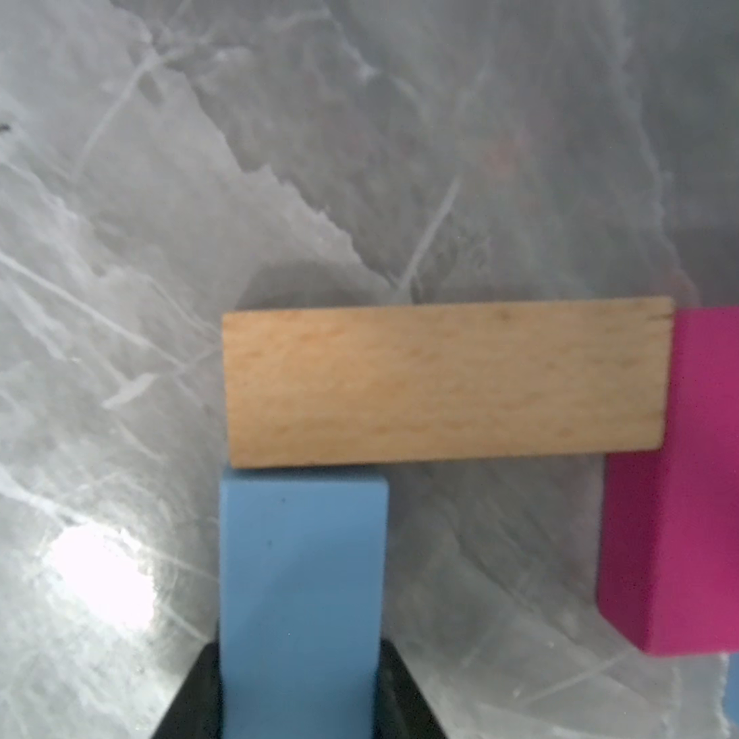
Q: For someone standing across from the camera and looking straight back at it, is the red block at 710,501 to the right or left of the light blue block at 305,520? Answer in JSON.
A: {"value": "left"}
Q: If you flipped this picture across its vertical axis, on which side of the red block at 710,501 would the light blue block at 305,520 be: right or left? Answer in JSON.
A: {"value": "right"}
